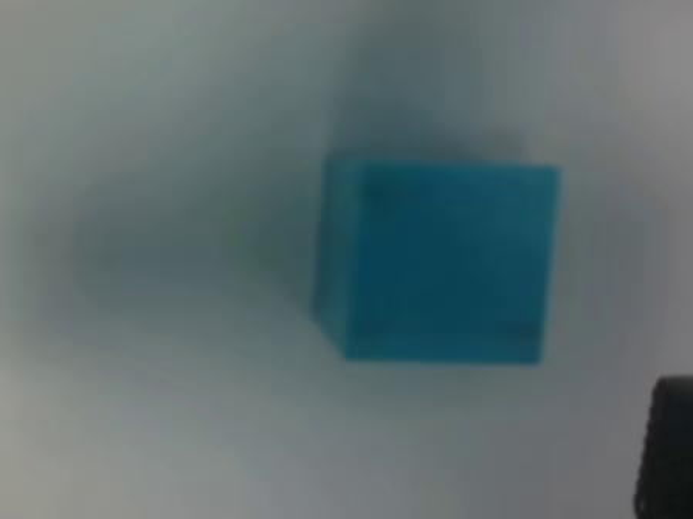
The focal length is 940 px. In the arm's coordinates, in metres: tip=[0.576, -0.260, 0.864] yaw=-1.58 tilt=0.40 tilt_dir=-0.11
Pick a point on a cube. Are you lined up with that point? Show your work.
Cube: pixel (439, 261)
Going straight down, the gripper lands at: (204, 325)
Error right in the image ≈ 0.043 m
Error up in the image ≈ 0.017 m
Image right, in the arm's axes = (cos(yaw), sin(yaw)) = (cos(-1.58), sin(-1.58)) = (-0.009, -1.000)
Image up, in the arm's axes = (-sin(yaw), cos(yaw)) = (1.000, -0.009)
Move = error right × image right + error up × image up = 0.043 × (-0.009, -1.000) + 0.017 × (1.000, -0.009) = (0.017, -0.043) m
New position = tip + move = (0.576, -0.260) + (0.017, -0.043) = (0.593, -0.303) m
Distance to move = √(0.017² + (-0.043)²) = 0.046 m
Lined up (within 0.02 m)? 0.046 ≥ 0.02, so no
